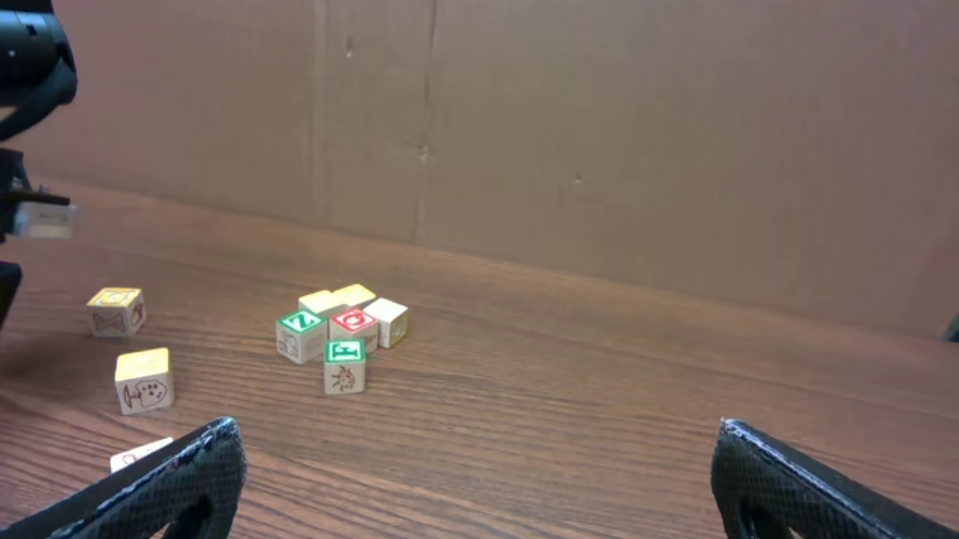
The gripper must shift which way to line up with the pale yellow block at (x=354, y=294), left or right? left
Current distance from fingertips to the green-topped cube at (x=345, y=364)? A rough figure will do. Write numbers in words. thirty centimetres
Estimate how far from the lens the pale yellow block at (x=354, y=294) is. A rough figure will do. Write numbers in words. forty-six centimetres
